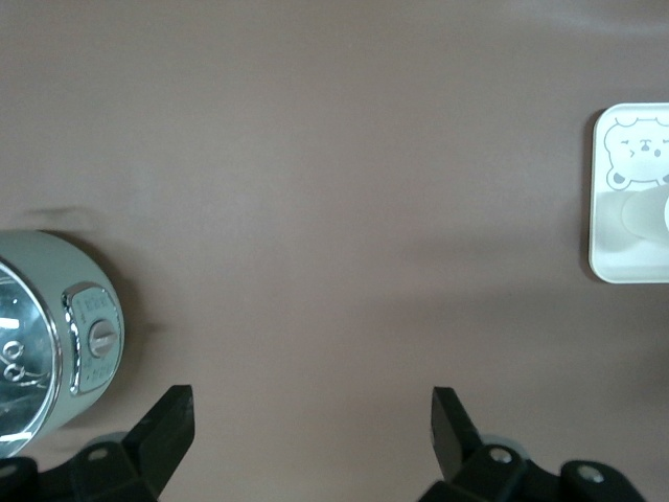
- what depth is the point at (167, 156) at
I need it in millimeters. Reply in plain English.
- About 512mm.
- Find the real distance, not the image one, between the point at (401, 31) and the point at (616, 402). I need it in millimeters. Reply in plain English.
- They're about 551mm apart.
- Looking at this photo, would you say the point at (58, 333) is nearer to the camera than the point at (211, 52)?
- yes
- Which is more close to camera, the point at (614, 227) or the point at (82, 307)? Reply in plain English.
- The point at (82, 307) sits closer.
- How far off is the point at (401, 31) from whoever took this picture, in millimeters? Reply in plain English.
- Somewhere near 497mm.
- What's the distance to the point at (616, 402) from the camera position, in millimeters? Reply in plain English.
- I'd say 529mm.
